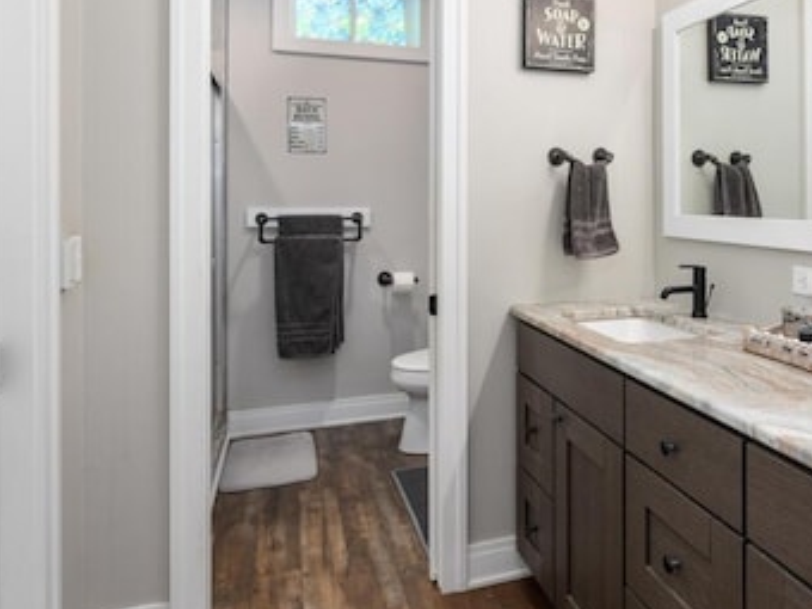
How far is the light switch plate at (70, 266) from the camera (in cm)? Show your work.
Endpoints: (72, 235), (71, 289)
Actual span ≈ 13.4 cm
Apparent span = √((72 - 71)² + (289 - 235)²) = 54 px
Focal length ≈ 640 px
Depth = focal length · actual span / apparent span = 640 · 13.4 / 54 = 158.8 cm
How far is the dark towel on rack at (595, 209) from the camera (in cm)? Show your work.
Endpoints: (592, 161), (592, 259)
Actual span ≈ 33.0 cm
Apparent span = 259 - 161 = 98 px
Depth = focal length · actual span / apparent span = 640 · 33.0 / 98 = 215.5 cm
